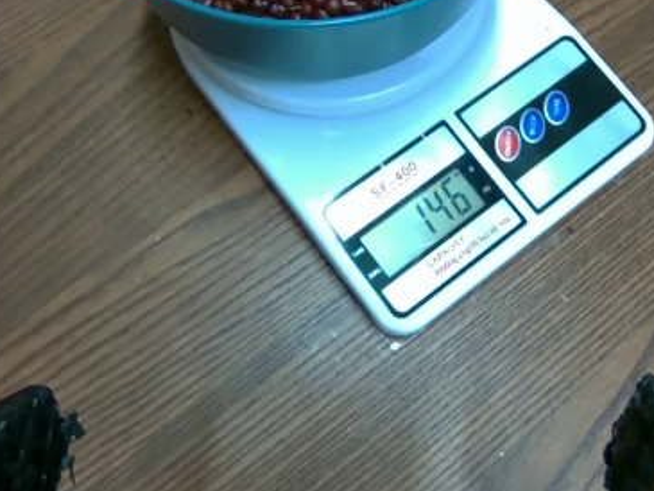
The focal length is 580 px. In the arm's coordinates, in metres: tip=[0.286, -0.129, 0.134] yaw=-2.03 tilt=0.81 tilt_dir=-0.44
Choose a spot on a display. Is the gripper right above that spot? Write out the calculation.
Display: pixel (441, 212)
Going straight down, the gripper lands at: (352, 427)
Gap right in the image ≈ 0.036 m
Gap up in the image ≈ 0.083 m
Image right, in the arm's axes = (cos(yaw), sin(yaw)) = (cos(-2.03), sin(-2.03)) = (-0.443, -0.896)
Image up, in the arm's axes = (-sin(yaw), cos(yaw)) = (0.896, -0.443)
Move = gap right × image right + gap up × image up = 0.036 × (-0.443, -0.896) + 0.083 × (0.896, -0.443) = (0.058, -0.069) m
Target = tip + move = (0.286, -0.129) + (0.058, -0.069) = (0.344, -0.198) m
Length of the move = √(0.058² + (-0.069)²) = 0.090 m
Lined up (within 0.02 m)? 0.090 ≥ 0.02, so no
